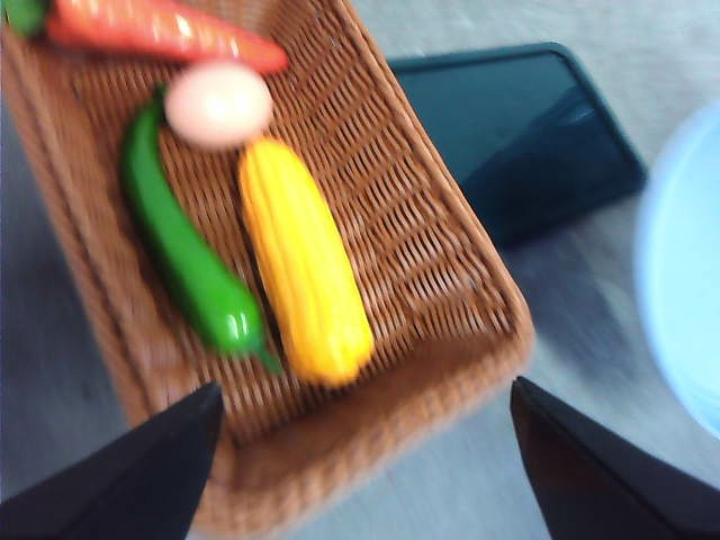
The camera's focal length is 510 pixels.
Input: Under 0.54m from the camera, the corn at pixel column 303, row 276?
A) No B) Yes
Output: B
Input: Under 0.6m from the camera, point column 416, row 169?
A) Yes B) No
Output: A
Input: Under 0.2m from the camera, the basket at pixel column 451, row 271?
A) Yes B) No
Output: B
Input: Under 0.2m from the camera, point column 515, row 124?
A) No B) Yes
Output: A
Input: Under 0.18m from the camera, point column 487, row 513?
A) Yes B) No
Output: B
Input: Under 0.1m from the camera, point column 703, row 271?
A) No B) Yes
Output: A
